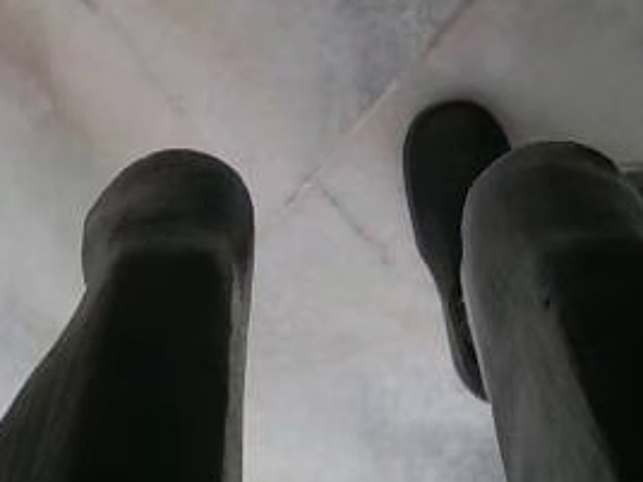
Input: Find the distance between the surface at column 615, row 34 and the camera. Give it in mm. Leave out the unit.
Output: 575
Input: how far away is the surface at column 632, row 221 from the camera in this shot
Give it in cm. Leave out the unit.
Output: 8.6
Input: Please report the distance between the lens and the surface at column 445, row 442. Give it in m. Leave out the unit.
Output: 0.639
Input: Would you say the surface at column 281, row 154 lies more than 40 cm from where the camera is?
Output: Yes.
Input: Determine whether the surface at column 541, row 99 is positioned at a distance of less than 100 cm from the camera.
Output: Yes.
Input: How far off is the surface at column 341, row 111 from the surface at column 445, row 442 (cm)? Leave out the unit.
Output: 22.1
